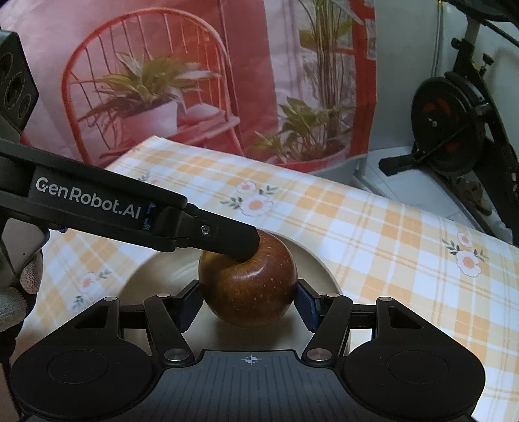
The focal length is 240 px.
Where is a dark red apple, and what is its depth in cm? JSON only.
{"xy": [249, 293], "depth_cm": 11.5}
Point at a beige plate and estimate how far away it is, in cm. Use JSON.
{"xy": [166, 273], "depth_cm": 22.5}
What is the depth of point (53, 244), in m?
0.30
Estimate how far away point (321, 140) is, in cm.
72.4
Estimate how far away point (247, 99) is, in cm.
57.4
